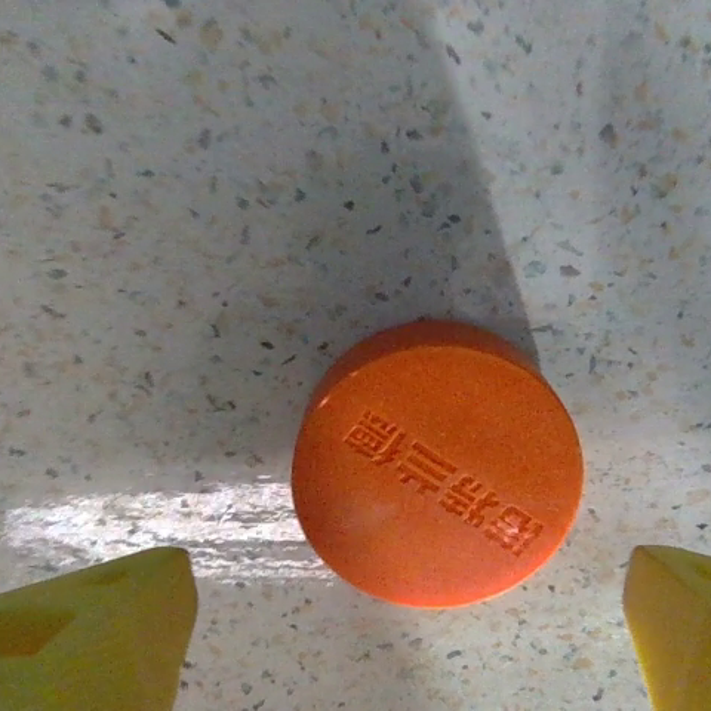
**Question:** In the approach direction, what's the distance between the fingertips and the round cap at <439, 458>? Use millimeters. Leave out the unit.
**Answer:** 12

